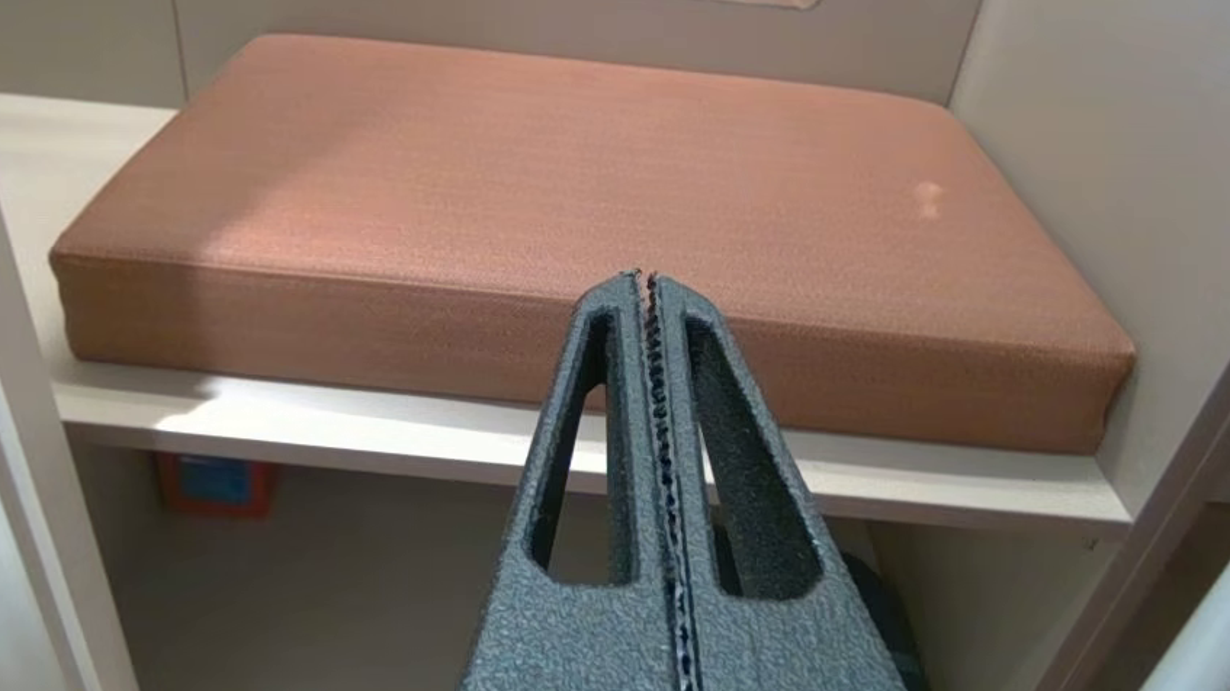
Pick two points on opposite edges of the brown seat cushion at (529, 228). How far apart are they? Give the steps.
Actual span ≈ 67.2 cm
Edge pixels: (104, 188), (1084, 281)
Apparent span = √((1084 − 104)² + (281 − 188)²) = 984 px
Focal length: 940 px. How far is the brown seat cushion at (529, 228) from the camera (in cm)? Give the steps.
Depth = focal length × actual span ÷ apparent span = 940 × 67.2 ÷ 984 = 64.2 cm
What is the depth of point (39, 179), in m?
0.836
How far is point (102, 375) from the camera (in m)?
0.613
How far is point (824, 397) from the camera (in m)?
0.602
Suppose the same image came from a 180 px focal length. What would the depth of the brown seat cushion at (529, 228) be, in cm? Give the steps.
Depth = focal length × actual span ÷ apparent span = 180 × 67.2 ÷ 984 = 12.3 cm
